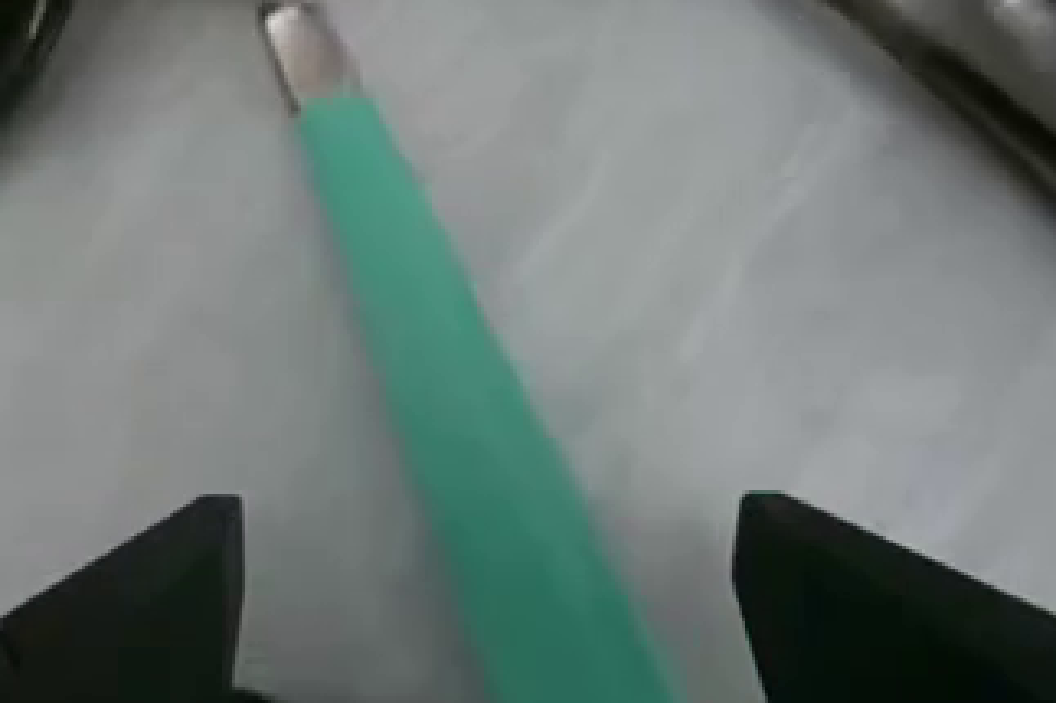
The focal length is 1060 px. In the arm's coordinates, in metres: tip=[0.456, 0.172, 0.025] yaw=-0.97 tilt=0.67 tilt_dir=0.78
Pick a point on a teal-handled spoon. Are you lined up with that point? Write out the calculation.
Teal-handled spoon: at (446, 426)
Spot straight below the gripper: (491, 547)
Offset right in the image ≈ -0.005 m
Offset up in the image ≈ 0.014 m
Image right, in the arm's axes = (cos(yaw), sin(yaw)) = (cos(-0.97), sin(-0.97)) = (0.565, -0.825)
Image up, in the arm's axes = (-sin(yaw), cos(yaw)) = (0.825, 0.565)
Move = offset right * image right + offset up * image up = -0.005 * (0.565, -0.825) + 0.014 * (0.825, 0.565) = (0.009, 0.012) m
Target = tip + move = (0.456, 0.172) + (0.009, 0.012) = (0.465, 0.184) m
Length of the move = sqrt(0.009^2 + 0.012^2) = 0.015 m
Lined up (within 0.02 m)? 0.015 < 0.02, so yes
